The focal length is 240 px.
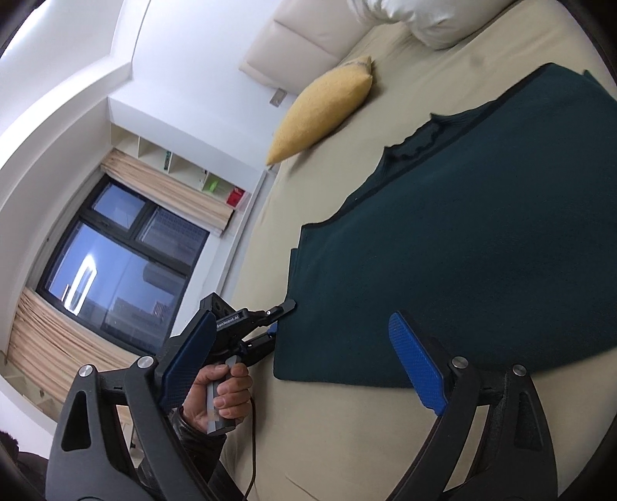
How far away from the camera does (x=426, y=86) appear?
0.993 ft

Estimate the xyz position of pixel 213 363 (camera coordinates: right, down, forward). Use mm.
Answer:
(-119, 152, 275)

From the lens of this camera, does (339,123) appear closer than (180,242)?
Yes

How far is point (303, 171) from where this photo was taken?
0.704 meters

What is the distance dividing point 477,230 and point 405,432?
6.66 inches

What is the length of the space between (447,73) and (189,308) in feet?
8.781

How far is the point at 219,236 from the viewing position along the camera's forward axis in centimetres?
272.9

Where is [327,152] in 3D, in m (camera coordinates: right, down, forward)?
(0.066, -0.256, 0.587)

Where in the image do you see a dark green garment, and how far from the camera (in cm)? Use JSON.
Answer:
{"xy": [474, 247], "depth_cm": 15.0}

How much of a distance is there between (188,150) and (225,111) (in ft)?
1.798

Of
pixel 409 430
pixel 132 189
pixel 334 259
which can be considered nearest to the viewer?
pixel 409 430

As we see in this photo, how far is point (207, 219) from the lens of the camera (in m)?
2.569

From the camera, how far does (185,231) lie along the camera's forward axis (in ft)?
8.622

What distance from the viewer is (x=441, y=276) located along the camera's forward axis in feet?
0.553

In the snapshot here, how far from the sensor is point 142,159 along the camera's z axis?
2.286 meters

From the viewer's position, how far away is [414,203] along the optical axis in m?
0.231

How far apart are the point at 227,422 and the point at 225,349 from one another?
0.102m

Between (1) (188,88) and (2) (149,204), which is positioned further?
(2) (149,204)
